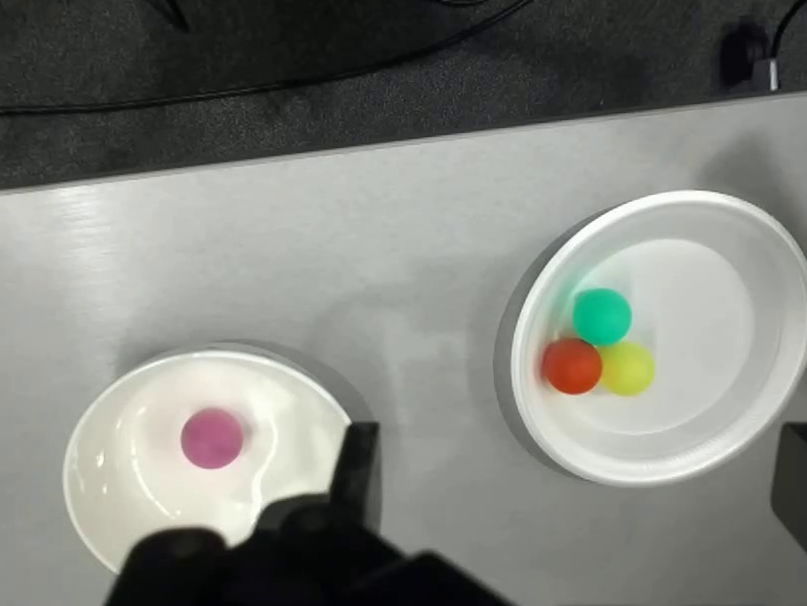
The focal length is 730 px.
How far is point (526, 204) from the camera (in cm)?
48.8
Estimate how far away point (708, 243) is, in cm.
50.8
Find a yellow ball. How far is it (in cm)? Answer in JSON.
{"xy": [627, 367], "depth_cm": 50.8}
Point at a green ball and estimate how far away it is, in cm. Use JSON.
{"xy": [602, 316], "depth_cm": 49.4}
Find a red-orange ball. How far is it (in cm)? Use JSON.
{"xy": [573, 365], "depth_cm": 49.0}
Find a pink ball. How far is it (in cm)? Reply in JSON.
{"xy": [211, 438], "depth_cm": 47.1}
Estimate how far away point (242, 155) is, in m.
1.127
